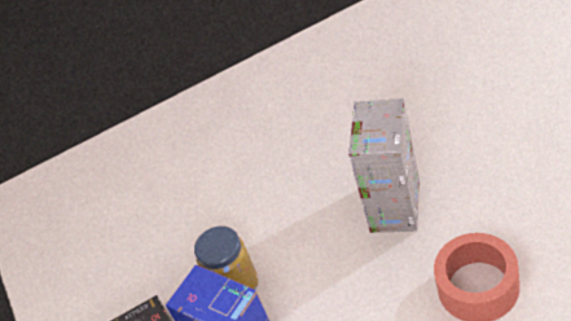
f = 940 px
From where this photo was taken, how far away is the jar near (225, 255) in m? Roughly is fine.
The jar near (225, 255) has a depth from the camera of 1.2m.
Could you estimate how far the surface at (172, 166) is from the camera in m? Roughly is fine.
Measured from the camera, the surface at (172, 166) is 1.5m away.
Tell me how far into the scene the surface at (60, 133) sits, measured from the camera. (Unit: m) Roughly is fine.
Measured from the camera, the surface at (60, 133) is 2.9m away.
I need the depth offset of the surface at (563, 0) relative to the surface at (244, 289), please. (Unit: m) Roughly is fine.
Seen from the camera, the surface at (563, 0) lies further off than the surface at (244, 289) by about 0.4m.
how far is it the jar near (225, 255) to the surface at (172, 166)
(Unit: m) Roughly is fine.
The real-world distance between the jar near (225, 255) and the surface at (172, 166) is approximately 0.3m.
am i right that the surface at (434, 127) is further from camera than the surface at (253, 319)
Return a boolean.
true
